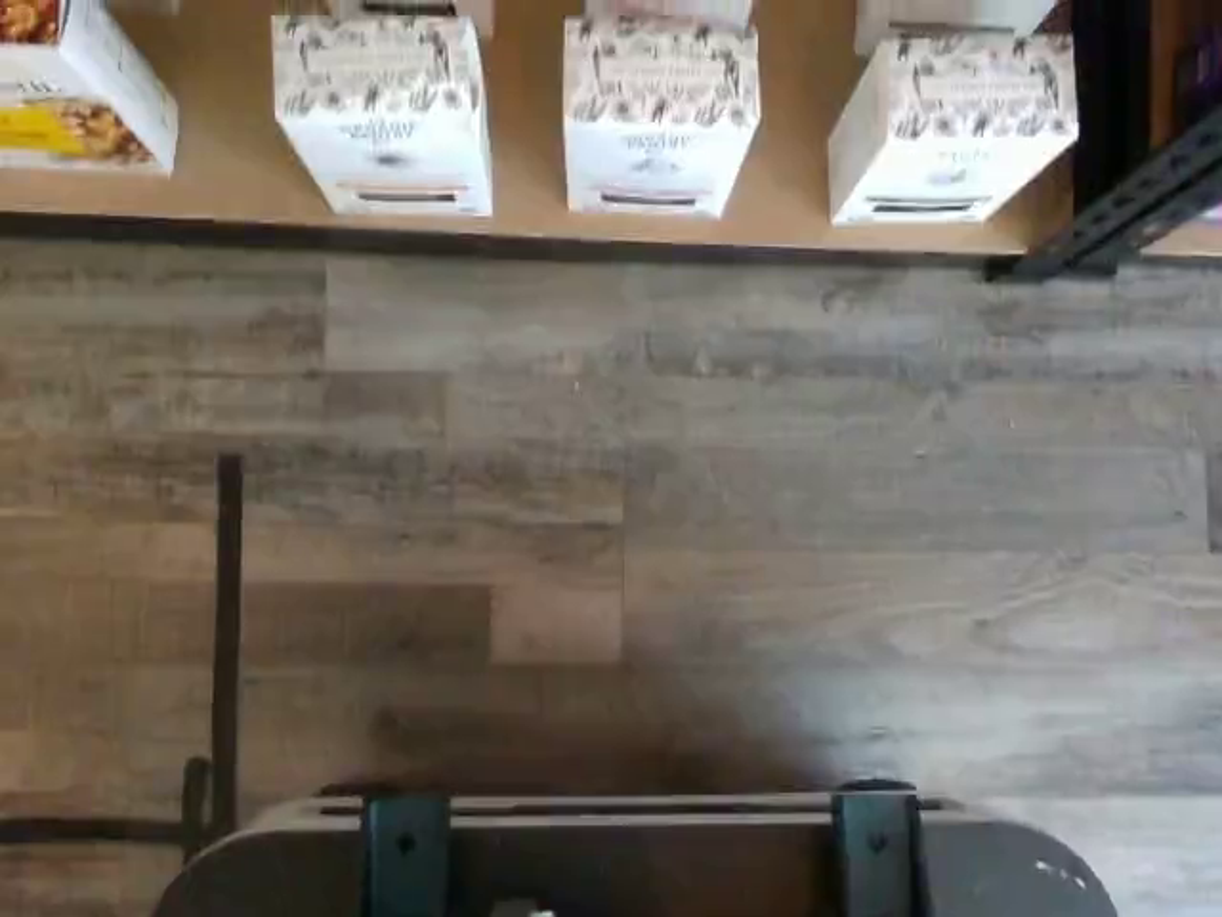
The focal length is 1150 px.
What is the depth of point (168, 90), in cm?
88.4
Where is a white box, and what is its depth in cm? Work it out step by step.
Position in the image: (379, 96)
Opposite edges: (277, 116), (485, 116)
Apparent size = 485 - 277 = 208 px
Physical size: about 12.6 cm
Distance from the camera = focal length * physical size / apparent size = 1150 * 12.6 / 208 = 69.7 cm
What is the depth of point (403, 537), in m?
0.931
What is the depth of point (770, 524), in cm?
94.3
